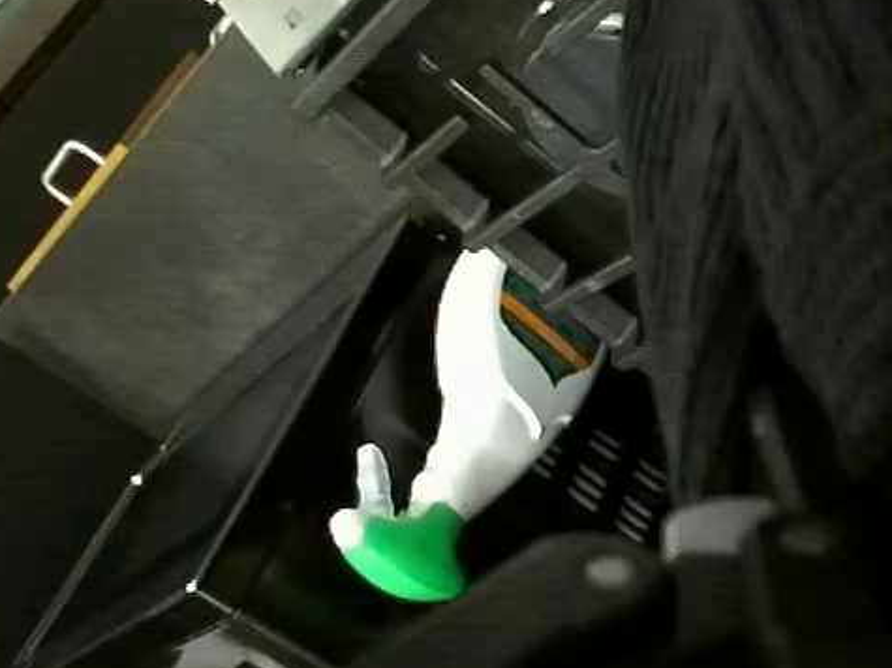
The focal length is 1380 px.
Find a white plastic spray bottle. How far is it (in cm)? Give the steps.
Pixel: (519, 355)
Edges: (386, 592), (538, 297)
Size in the image = √((538 − 386)² + (592 − 297)²) = 332 px
Real size ≈ 19.7 cm
Distance = focal length × real size ÷ size in the image = 1380 × 19.7 ÷ 332 = 81.9 cm
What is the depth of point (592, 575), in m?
0.119
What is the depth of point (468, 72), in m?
0.695
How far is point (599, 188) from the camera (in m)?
0.724
